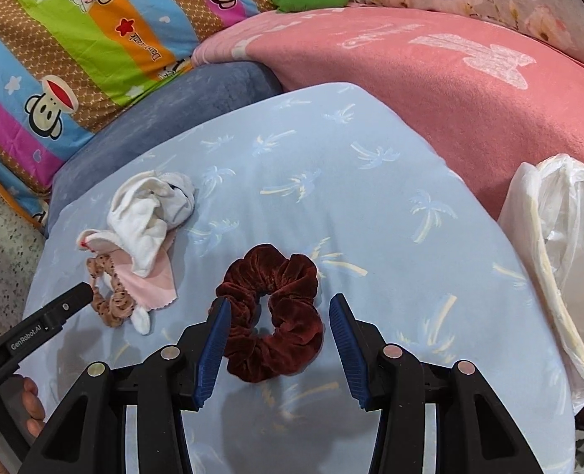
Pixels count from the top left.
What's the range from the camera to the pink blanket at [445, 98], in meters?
0.272 meters.
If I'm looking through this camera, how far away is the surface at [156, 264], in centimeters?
19.6 centimeters.
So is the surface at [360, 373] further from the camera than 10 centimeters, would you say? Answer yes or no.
No.
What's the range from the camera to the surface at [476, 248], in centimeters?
15.4 centimeters.
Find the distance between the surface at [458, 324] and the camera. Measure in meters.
0.130 meters.
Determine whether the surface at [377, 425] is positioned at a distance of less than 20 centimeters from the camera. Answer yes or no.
Yes.
